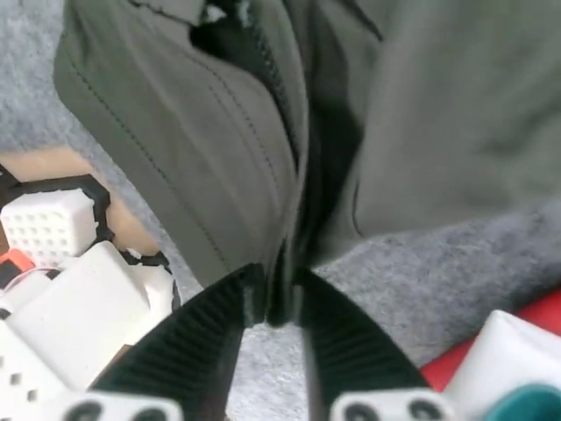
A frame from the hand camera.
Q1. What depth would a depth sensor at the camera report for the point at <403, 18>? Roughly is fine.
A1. ~4 inches

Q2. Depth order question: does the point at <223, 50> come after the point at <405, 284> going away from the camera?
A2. no

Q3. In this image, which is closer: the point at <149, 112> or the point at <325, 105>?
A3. the point at <325, 105>

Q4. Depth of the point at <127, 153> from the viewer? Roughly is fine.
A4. ~6 inches

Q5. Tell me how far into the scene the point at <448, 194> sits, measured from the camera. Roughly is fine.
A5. ~4 inches

